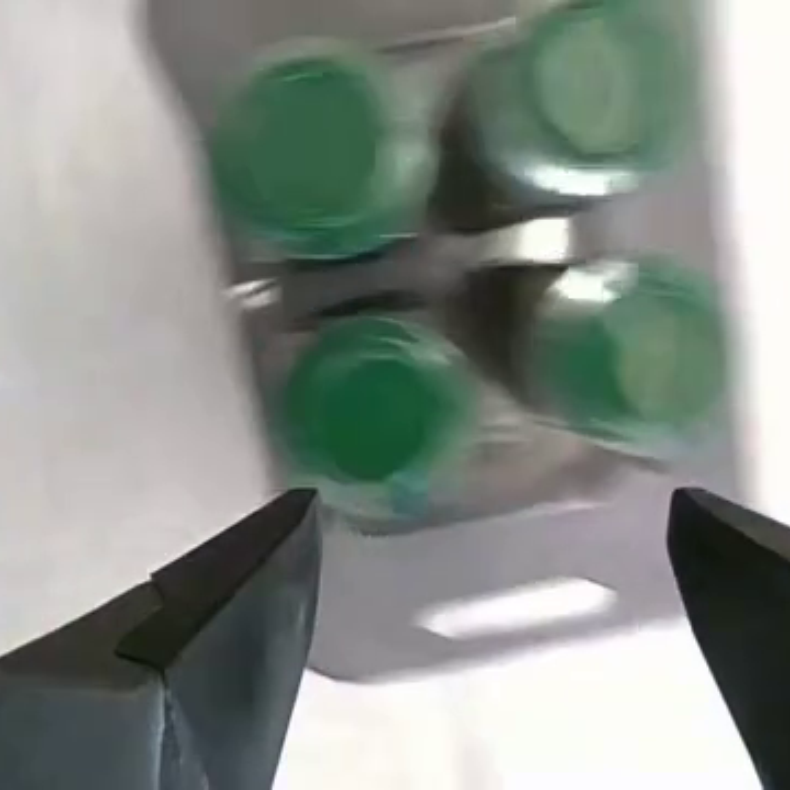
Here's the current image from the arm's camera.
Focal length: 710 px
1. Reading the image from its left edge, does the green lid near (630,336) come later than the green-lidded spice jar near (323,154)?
yes
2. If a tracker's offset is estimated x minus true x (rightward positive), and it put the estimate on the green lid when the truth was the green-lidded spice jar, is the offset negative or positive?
positive
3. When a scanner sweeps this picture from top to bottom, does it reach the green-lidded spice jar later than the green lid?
no
